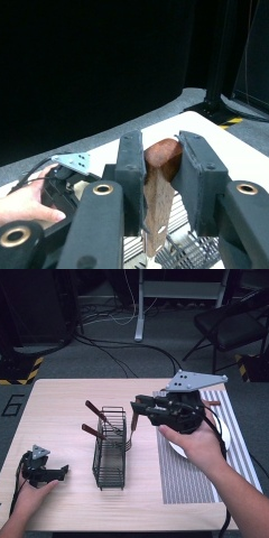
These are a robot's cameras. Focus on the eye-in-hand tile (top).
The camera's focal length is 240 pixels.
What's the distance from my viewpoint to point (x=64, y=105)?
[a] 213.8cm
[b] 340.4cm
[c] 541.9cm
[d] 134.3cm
d
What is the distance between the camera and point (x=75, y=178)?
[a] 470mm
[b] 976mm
a
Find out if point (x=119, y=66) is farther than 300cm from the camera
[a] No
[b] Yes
a
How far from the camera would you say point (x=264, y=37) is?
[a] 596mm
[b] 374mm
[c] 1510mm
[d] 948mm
c
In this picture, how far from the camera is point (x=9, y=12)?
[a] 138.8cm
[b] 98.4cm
b
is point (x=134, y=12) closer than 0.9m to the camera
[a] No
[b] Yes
a
